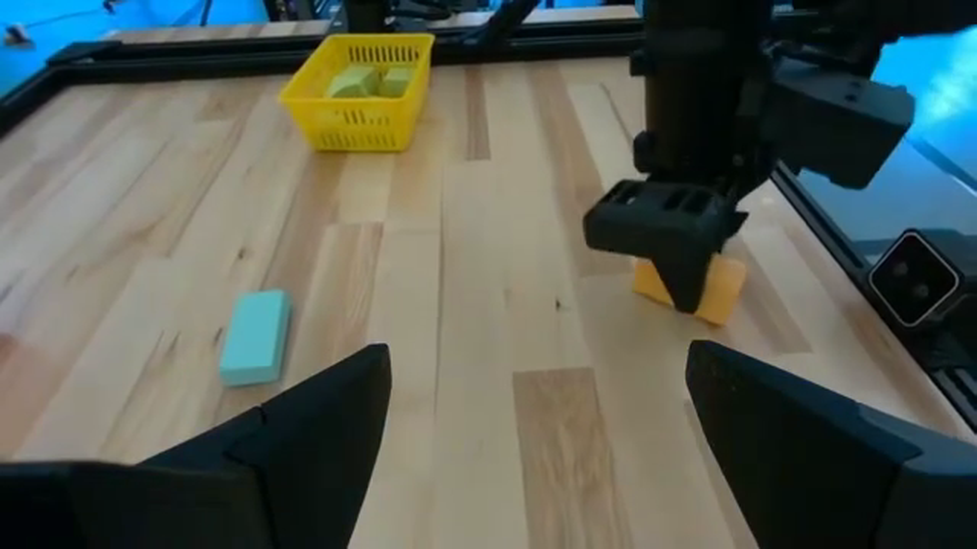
**Question:** In the camera image, which side of the green block @ <252, 353>, right or left, is the one farther from the gripper?
**Answer:** Left.

**Question:** To hide the orange block @ <727, 272>, which half of the photo should you cover, the left or right?
**Answer:** Right.

**Question:** If the image were spun half a turn in its own plane, would the orange block @ <727, 272> lie to the left or right of the green block @ <252, 353>?
**Answer:** Left.

